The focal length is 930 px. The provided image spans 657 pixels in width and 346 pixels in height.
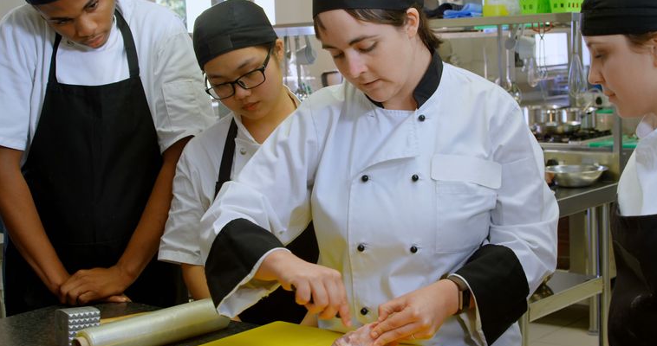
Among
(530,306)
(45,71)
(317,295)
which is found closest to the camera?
(317,295)

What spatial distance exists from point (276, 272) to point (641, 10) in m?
0.74

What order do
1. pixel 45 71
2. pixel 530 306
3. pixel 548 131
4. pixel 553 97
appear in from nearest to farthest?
1. pixel 45 71
2. pixel 530 306
3. pixel 548 131
4. pixel 553 97

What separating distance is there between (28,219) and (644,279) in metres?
1.45

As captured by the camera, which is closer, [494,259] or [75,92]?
[494,259]

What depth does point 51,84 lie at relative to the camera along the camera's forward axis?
2288 mm

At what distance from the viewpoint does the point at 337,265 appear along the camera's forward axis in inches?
71.5

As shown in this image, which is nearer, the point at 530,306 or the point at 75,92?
the point at 75,92

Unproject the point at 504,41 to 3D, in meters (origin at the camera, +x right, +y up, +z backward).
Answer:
(0.88, 0.66, -4.60)

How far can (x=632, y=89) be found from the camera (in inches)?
59.0

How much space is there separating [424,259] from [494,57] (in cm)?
513

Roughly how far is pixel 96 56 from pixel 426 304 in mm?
1189

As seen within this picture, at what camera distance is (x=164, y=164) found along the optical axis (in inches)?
91.7

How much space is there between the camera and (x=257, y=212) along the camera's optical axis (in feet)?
5.79

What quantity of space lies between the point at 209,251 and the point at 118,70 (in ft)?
2.60

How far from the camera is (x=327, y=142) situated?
5.93 feet

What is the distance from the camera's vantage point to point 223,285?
5.46ft

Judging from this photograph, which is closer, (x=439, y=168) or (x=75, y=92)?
(x=439, y=168)

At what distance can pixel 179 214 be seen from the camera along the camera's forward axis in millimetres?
2198

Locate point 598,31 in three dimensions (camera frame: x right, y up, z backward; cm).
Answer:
(45, 24, -152)

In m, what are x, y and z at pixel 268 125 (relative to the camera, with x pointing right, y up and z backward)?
(-0.14, 0.11, -2.23)

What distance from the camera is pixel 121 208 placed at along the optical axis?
2327mm

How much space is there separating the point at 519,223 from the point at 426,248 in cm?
18
